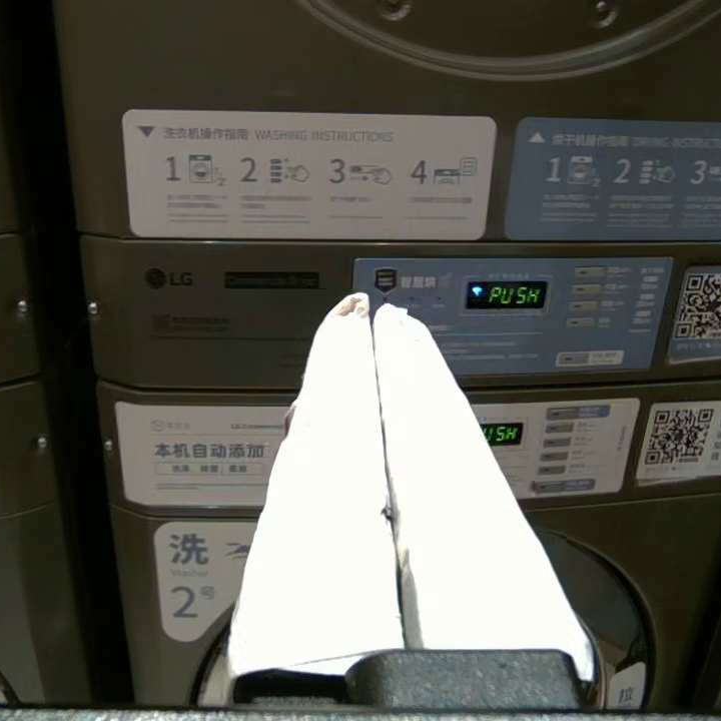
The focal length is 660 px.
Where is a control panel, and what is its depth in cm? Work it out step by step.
Pixel: (512, 315)
Edge pixels: (513, 258), (513, 376)
Size in the image = 376 - 258 = 118 px
True size ≈ 10.4 cm
Distance = focal length * true size / size in the image = 660 * 10.4 / 118 = 58.2 cm
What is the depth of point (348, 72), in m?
0.476
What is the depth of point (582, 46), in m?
0.496
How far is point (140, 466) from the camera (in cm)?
59.5
